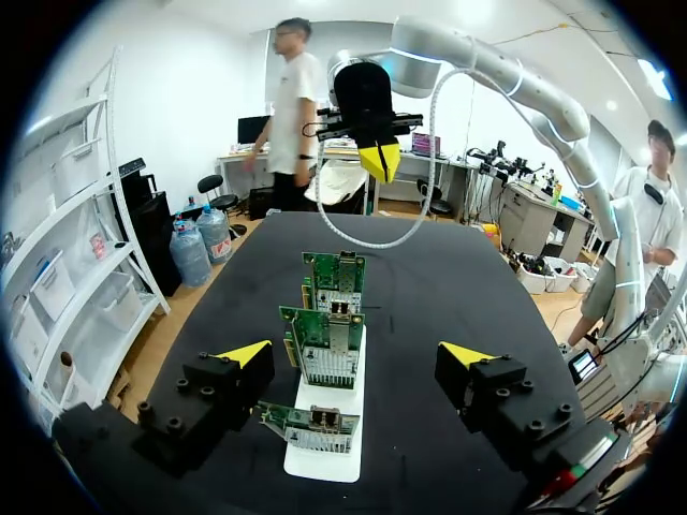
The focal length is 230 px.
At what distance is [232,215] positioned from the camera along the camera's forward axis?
252.0 centimetres

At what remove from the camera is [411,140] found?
7.826ft

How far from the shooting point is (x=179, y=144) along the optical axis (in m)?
1.442

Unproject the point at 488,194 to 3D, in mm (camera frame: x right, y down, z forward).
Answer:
(1423, -715, 2003)

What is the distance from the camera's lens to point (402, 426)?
8.20 inches

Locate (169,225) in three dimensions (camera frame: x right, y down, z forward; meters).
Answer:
(-1.344, -0.266, 1.222)

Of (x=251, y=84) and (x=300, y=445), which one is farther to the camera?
(x=251, y=84)

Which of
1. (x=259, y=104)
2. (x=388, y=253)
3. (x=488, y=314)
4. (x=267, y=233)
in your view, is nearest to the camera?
(x=488, y=314)

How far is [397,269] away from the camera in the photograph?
46.1 cm

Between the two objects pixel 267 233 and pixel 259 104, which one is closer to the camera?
pixel 267 233

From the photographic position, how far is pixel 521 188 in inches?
62.23

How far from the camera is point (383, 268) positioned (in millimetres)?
462

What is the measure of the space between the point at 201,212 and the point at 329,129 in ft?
6.144

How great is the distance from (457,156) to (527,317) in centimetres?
264.4

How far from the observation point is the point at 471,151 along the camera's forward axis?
2001mm

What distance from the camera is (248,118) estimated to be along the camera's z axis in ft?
7.254

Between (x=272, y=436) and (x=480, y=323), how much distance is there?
1.188 ft

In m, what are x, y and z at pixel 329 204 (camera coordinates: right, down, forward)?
(-0.213, -0.498, 1.886)

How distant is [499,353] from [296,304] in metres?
0.349

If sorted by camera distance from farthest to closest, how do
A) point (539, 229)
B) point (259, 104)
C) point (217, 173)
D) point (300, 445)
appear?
point (259, 104) → point (217, 173) → point (539, 229) → point (300, 445)

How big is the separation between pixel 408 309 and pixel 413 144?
97.79 inches

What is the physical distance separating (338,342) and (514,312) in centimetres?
38.4

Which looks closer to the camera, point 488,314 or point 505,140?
point 488,314
